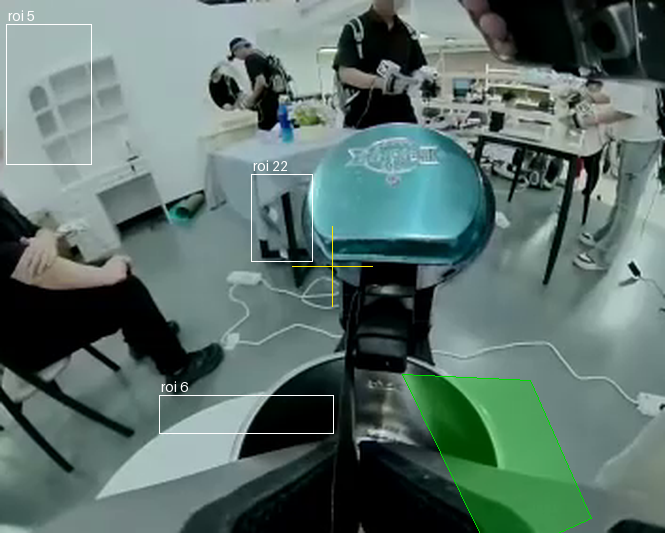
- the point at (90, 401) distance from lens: 1.21 m
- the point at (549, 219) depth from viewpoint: 2.23 m
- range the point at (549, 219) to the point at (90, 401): 3.67 m
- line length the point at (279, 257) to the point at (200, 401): 1.23 m
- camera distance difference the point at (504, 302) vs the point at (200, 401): 0.28 m
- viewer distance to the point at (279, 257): 2.16 m
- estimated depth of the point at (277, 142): 1.54 m
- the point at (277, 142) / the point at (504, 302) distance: 1.55 m
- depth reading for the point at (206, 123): 3.57 m
